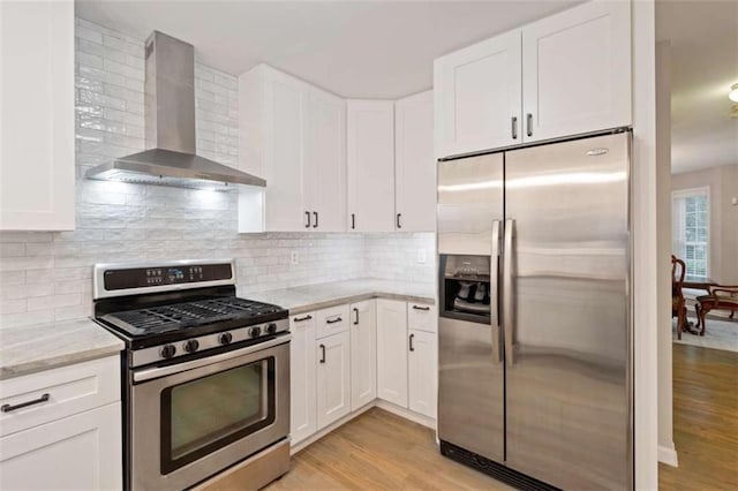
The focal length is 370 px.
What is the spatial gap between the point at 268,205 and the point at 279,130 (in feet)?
1.81

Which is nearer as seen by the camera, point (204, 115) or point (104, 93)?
point (104, 93)

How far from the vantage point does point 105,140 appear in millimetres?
2064

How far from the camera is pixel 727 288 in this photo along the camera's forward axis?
533 cm

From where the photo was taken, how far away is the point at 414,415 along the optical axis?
2773mm

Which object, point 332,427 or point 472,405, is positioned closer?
point 472,405

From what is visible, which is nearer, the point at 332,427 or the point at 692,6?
the point at 692,6

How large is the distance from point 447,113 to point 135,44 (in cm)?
190

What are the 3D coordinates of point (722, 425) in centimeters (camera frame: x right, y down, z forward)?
(257, 131, 269)

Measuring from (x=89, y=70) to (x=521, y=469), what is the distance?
10.5ft

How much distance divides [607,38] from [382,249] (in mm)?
2364

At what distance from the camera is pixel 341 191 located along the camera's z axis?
309 cm

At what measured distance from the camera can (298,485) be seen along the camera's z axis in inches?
81.7

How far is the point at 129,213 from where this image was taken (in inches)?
84.7

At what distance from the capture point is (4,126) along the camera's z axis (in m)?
1.52

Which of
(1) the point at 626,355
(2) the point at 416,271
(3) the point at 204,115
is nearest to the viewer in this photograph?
(1) the point at 626,355

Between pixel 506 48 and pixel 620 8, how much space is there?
0.53 metres

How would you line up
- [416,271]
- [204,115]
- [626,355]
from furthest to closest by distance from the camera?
[416,271] → [204,115] → [626,355]

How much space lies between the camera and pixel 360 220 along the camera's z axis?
314cm

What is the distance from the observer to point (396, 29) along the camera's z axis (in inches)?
83.4

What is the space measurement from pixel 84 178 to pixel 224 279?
96 cm

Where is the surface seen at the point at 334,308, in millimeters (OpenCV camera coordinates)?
(-235, 434, 2561)

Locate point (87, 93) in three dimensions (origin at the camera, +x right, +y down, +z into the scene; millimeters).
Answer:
(-1521, -818, 2000)
